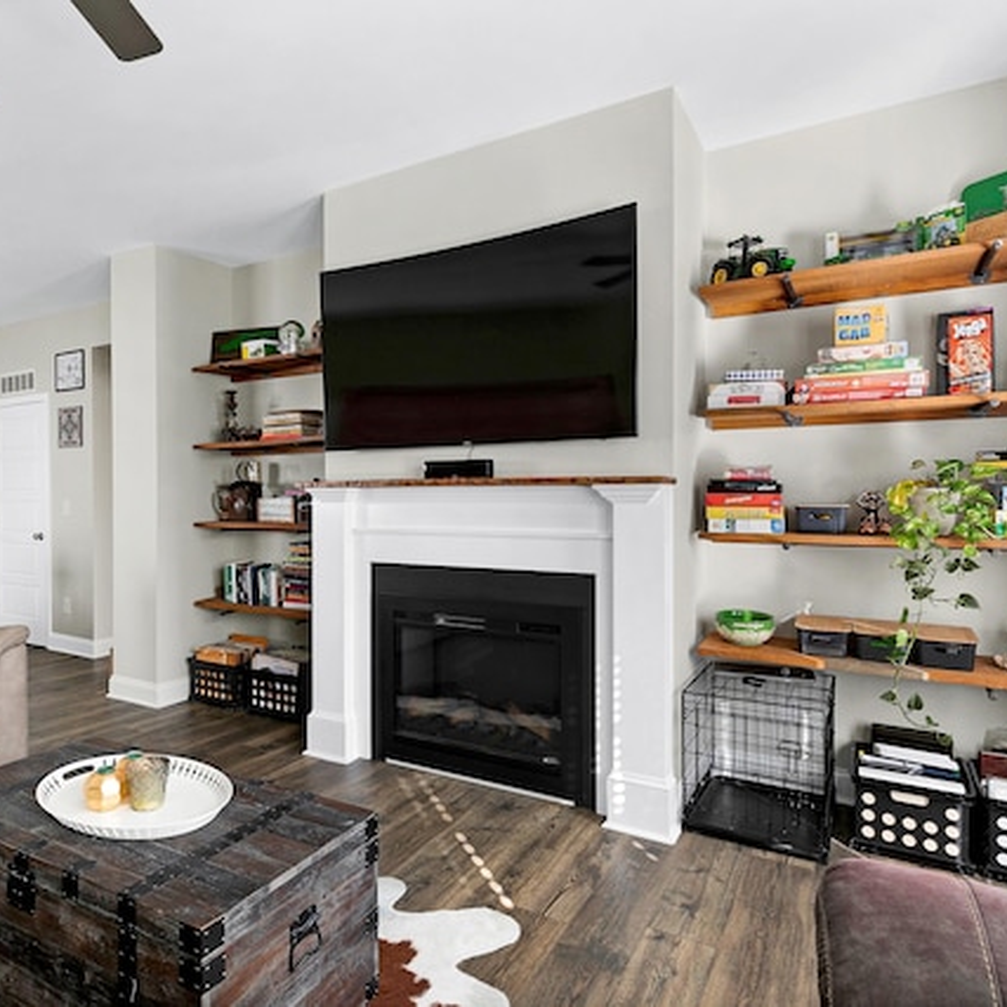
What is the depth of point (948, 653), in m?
2.463
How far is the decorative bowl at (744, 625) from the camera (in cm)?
277.3
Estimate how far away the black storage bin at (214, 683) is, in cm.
424.6
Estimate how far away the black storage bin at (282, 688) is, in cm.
397.9
